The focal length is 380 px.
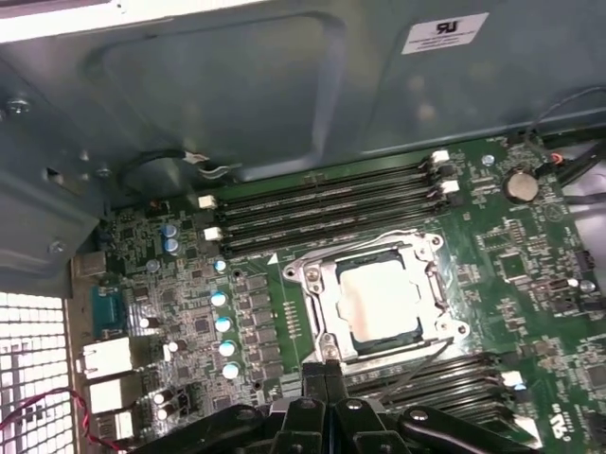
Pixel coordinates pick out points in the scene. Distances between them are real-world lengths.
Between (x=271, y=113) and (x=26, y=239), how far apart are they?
0.12m

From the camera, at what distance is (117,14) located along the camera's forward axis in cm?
9.7

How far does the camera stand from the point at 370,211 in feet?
0.79

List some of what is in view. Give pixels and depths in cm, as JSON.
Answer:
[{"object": "cpu cover", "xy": [322, 294], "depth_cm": 22.4}, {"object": "green motherboard", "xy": [530, 256], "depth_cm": 23.9}]

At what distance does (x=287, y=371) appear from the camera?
218 mm

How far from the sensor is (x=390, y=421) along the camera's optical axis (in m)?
0.10

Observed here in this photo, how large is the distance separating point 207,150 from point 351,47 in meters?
0.10

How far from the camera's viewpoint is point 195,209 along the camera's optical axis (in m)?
0.24

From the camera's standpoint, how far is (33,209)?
0.14 meters

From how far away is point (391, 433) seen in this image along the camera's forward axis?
9.2 cm

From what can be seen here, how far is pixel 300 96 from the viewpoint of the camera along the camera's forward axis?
0.17m

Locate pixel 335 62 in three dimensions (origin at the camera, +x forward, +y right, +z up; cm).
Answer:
(15.0, 1.4, 6.7)

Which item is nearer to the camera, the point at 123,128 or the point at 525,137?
the point at 123,128

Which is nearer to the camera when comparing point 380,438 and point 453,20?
point 380,438

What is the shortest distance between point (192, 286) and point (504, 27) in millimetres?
202

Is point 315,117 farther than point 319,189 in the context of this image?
No

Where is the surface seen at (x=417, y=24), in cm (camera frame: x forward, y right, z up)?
(13.6, 4.2, 7.6)

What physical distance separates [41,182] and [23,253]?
3.0cm
